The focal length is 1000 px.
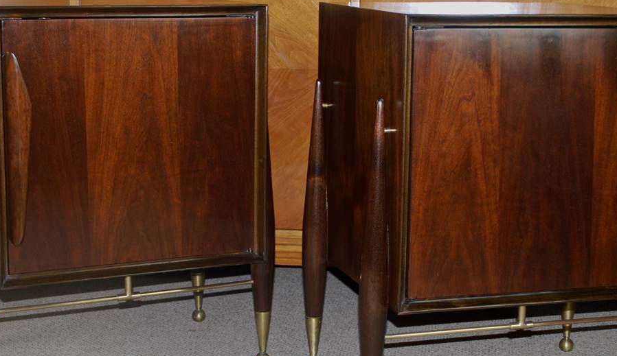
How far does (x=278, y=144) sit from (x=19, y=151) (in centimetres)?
87

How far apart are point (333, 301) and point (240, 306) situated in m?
0.22

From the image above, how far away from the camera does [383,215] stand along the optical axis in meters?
1.52

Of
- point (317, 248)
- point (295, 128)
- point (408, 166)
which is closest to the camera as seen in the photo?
point (408, 166)

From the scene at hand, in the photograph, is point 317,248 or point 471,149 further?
point 317,248

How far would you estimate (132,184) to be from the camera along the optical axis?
165 cm

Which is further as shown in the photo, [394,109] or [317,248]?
[317,248]

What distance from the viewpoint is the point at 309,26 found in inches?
88.1

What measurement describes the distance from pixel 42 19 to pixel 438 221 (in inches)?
26.7

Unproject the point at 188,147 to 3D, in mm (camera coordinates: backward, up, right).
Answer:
(-1674, 50, -200)

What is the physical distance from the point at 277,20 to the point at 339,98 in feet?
1.79

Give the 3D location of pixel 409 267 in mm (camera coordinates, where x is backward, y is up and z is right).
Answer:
(-1532, -137, 156)

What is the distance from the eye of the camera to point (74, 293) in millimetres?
2321

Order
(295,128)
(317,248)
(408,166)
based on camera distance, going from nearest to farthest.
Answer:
(408,166) → (317,248) → (295,128)

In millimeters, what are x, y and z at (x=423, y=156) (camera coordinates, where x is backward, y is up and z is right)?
(-1495, 32, 172)

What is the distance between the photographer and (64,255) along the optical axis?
5.34 ft

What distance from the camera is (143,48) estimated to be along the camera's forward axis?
1.61m

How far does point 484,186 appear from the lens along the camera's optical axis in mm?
1524

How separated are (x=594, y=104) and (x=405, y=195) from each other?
32 centimetres

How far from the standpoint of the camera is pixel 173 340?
2.00 m

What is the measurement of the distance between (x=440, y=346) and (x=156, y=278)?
0.77m

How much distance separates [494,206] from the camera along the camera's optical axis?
154cm
